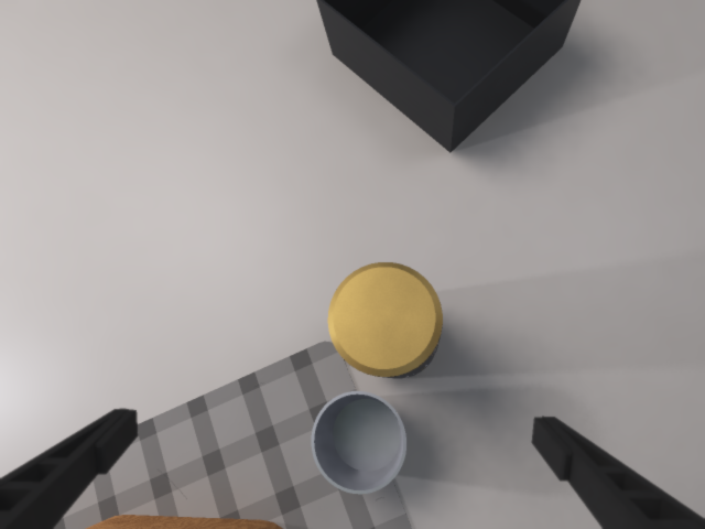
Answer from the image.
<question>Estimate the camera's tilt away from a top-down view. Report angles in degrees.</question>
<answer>17</answer>
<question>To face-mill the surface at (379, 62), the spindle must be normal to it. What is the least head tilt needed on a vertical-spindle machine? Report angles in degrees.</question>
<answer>90</answer>
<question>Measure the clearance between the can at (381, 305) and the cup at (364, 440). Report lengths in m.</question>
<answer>0.013</answer>
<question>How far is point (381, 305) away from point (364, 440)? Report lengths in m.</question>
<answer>0.144</answer>
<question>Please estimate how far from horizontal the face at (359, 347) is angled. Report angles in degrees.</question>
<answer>0</answer>
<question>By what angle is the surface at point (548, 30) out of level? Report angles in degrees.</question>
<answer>90</answer>
